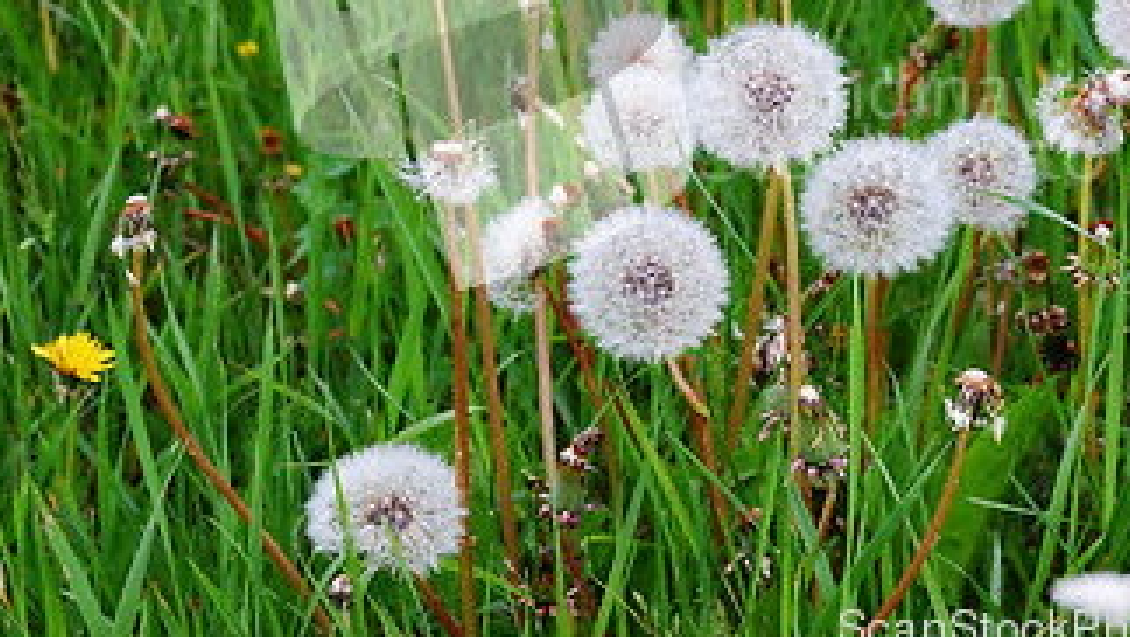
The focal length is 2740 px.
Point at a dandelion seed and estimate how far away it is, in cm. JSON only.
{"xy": [648, 285], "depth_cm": 78.2}
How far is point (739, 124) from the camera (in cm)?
79.5
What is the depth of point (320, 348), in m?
0.943
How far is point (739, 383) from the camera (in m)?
0.852
